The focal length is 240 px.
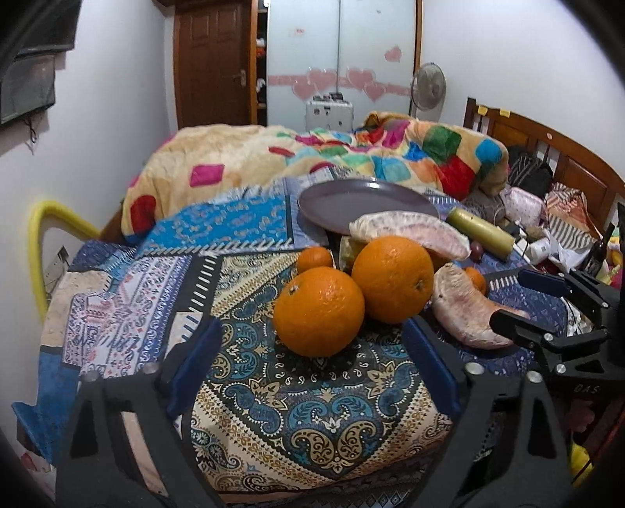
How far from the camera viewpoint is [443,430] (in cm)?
10.5

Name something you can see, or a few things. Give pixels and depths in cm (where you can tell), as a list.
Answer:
- yellow tube (34, 250)
- cloth-covered table (274, 410): 12.1 cm
- small tangerine (315, 258): 21.2 cm
- colourful blanket (313, 156): 54.8 cm

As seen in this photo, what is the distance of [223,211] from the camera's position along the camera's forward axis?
326mm

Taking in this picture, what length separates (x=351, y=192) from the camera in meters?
0.372

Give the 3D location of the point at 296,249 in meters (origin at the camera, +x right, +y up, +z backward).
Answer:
(-0.018, 0.003, -0.263)

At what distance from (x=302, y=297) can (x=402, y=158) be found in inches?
27.63

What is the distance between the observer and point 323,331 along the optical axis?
134 mm

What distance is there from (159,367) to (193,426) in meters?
0.085

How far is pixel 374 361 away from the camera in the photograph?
0.152 meters

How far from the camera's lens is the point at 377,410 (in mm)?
119

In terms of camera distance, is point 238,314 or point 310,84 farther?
point 310,84

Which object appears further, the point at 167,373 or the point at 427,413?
the point at 427,413

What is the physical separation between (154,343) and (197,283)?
0.077m

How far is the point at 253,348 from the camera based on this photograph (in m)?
0.163

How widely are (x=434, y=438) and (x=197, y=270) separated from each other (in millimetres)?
256

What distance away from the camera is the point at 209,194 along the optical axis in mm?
520

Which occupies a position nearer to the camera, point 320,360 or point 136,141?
point 320,360

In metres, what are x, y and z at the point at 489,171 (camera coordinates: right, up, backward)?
(0.554, 0.255, -0.577)
